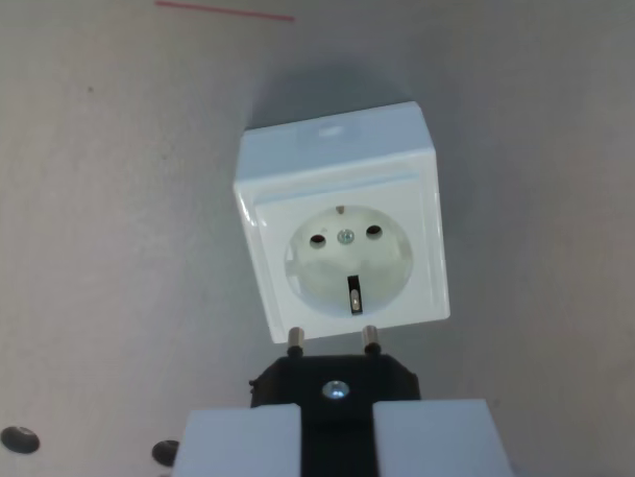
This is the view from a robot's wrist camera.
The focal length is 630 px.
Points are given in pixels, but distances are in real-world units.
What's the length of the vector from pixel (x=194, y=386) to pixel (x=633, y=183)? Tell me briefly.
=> 195 mm or so.
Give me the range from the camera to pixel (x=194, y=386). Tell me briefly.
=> Its depth is about 277 mm.
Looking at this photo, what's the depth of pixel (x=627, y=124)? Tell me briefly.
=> 227 mm from the camera.
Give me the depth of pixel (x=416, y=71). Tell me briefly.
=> 217 mm, roughly.
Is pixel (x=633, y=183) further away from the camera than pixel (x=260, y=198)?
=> Yes.
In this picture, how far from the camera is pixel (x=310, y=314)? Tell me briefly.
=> Approximately 202 mm.
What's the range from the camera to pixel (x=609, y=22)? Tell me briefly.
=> Around 211 mm.
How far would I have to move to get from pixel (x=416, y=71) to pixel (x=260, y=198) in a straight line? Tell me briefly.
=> I get 75 mm.
